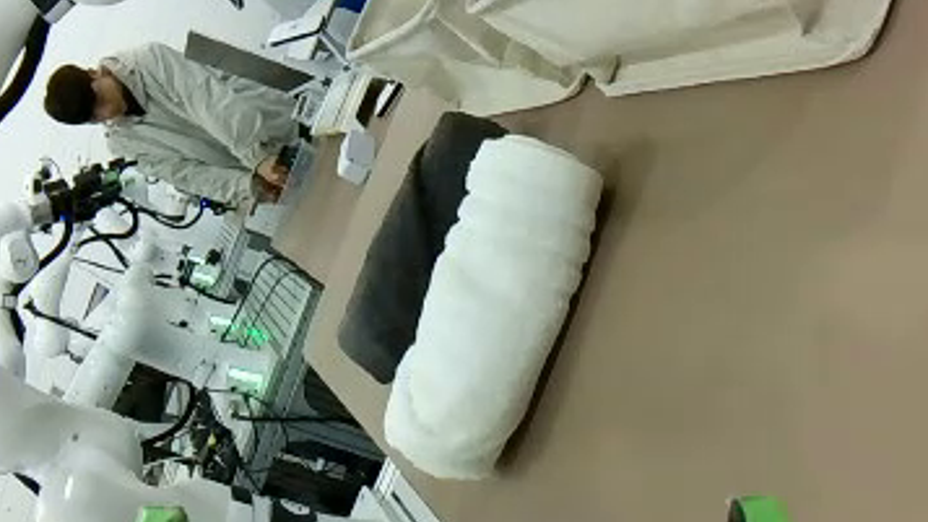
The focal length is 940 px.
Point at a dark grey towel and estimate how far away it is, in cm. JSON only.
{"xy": [380, 320], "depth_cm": 70.9}
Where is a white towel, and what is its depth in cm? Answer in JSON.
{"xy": [518, 242], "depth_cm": 55.1}
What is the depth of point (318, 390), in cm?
205.6
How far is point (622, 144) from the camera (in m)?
0.60
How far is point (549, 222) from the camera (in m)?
0.55
